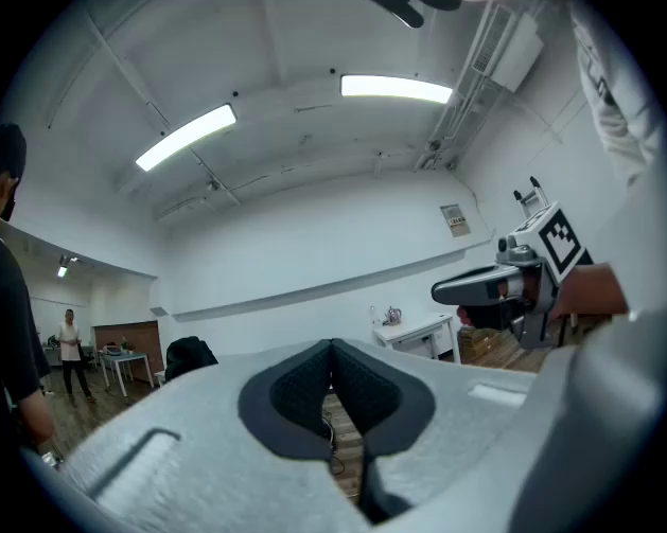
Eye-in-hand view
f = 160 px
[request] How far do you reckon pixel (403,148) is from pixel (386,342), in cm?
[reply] 270
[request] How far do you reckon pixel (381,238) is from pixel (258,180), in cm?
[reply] 191
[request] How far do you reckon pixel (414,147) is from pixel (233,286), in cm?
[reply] 349
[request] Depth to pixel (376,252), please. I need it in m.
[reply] 2.13
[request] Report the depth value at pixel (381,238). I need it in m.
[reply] 2.17
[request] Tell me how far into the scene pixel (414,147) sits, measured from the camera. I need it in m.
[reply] 2.05
